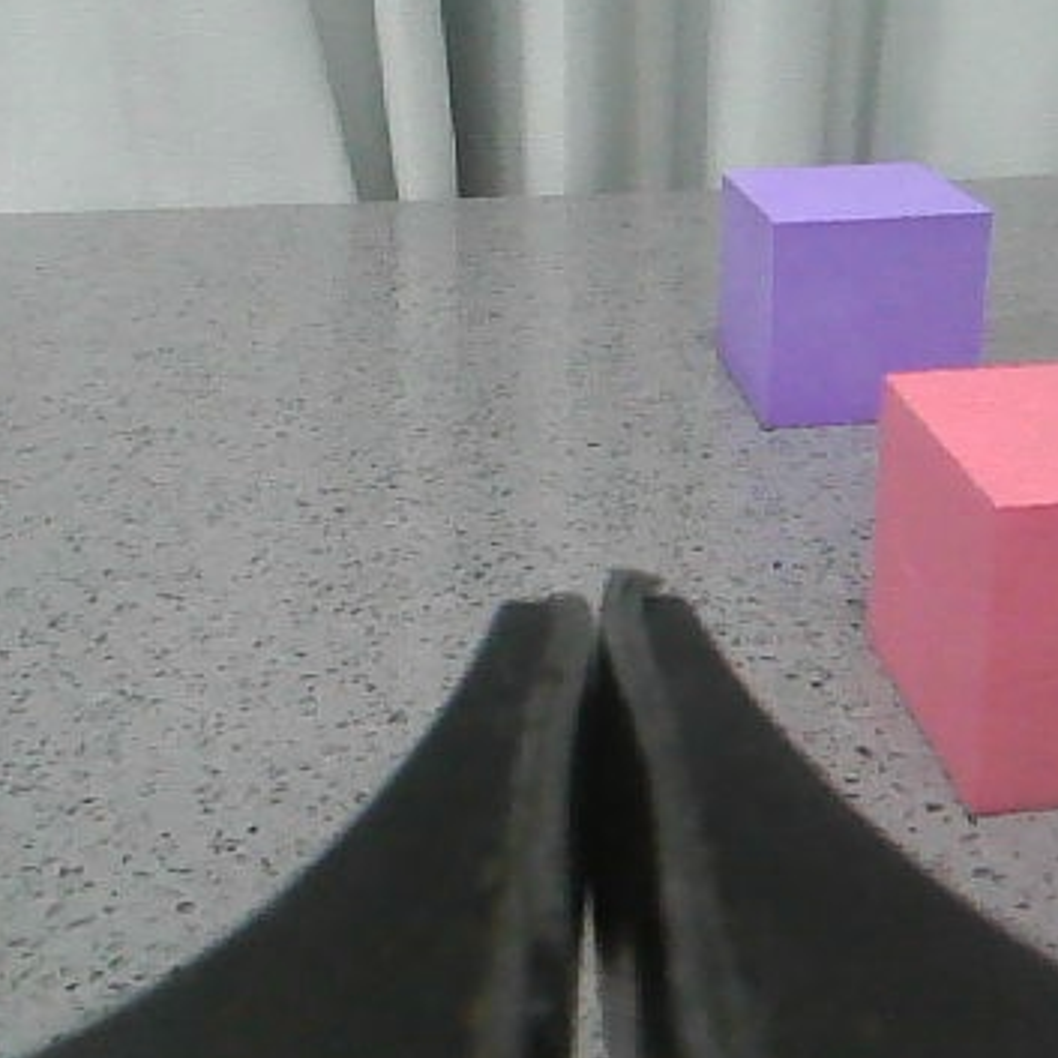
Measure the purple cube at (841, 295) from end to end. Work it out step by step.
Real size ≈ 7.8 cm
Edge pixels: (720, 295), (984, 295)
Size in pixels = 984 - 720 = 264 px
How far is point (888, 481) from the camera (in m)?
0.288
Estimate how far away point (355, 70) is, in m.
0.650
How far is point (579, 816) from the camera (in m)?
0.098
